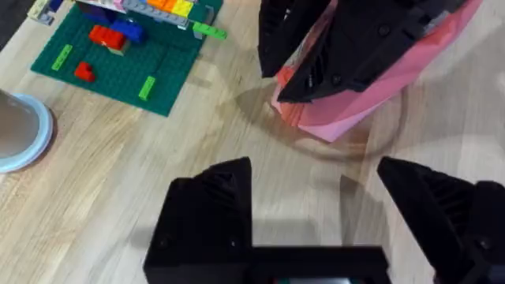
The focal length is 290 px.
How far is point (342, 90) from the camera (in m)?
0.177
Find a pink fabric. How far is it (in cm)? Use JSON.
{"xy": [328, 115], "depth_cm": 25.9}
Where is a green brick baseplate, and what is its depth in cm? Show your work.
Position in the image: (65, 51)
Edges: (54, 69), (70, 45)
Apparent size = √((70 − 54)² + (69 − 45)²) = 29 px
True size ≈ 3.2 cm
Depth = focal length × true size ÷ apparent size = 290 × 3.2 ÷ 29 = 32.0 cm
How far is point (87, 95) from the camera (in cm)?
30.0
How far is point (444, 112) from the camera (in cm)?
30.2
